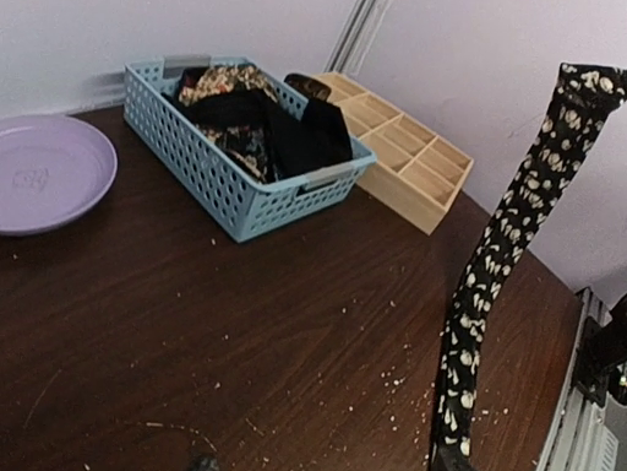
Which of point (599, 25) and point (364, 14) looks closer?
point (599, 25)

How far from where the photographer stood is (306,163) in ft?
1.60

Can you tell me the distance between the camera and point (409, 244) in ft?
1.79

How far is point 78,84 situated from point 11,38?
0.419ft

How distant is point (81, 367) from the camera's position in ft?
0.88

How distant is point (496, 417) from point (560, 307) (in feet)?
1.04

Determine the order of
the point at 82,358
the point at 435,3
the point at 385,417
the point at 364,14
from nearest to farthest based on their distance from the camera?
1. the point at 82,358
2. the point at 385,417
3. the point at 435,3
4. the point at 364,14

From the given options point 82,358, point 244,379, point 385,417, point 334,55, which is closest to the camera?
point 82,358

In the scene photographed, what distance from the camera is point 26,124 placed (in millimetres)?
399

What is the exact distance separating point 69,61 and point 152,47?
132 mm

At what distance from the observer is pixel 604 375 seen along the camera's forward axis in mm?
491

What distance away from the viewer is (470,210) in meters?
0.71

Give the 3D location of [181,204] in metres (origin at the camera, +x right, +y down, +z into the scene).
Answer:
(-0.144, -0.035, 0.437)

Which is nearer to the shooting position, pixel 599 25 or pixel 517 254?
pixel 517 254

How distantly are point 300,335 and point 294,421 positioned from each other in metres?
0.09

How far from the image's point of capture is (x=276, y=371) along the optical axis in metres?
0.34

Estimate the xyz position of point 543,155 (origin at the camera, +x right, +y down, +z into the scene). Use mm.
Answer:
(249, -91, 396)

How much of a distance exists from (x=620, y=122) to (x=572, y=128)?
352 mm

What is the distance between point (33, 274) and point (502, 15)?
827mm

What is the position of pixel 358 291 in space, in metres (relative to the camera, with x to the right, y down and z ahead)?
(0.049, 0.061, 0.443)

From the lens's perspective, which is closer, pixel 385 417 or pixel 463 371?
pixel 385 417

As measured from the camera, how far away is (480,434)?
35.9 cm

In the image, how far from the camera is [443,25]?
2.408 ft
